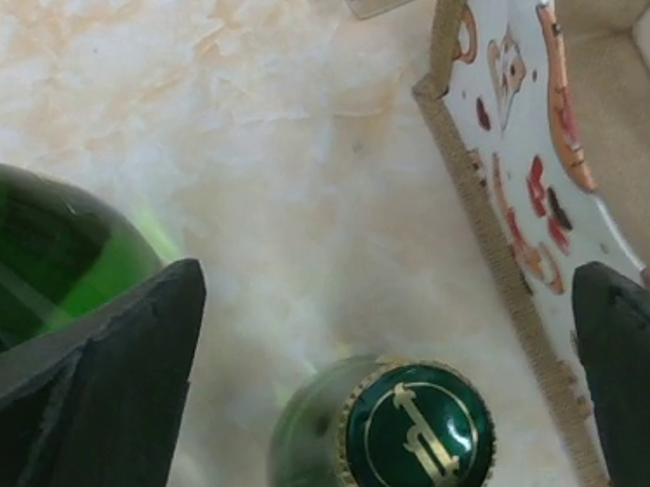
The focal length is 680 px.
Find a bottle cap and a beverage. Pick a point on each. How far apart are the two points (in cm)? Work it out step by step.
Bottle cap: at (416, 433), depth ≈ 11.0 cm
Beverage: at (381, 460), depth ≈ 10.9 cm
Gap across the image ≈ 0.7 cm
Depth gap = 11.0 - 10.9 = 0.1 cm
Distance = sqrt(gap across the image^2 + depth gap^2) = sqrt(0.7^2 + 0.1^2) = 0.7 cm
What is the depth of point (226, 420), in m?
0.285
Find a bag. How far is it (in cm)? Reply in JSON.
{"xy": [504, 94], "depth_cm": 23.8}
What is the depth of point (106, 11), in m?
0.359
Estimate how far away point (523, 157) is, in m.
0.224
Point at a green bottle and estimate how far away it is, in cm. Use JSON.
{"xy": [2, 253], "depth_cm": 16.9}
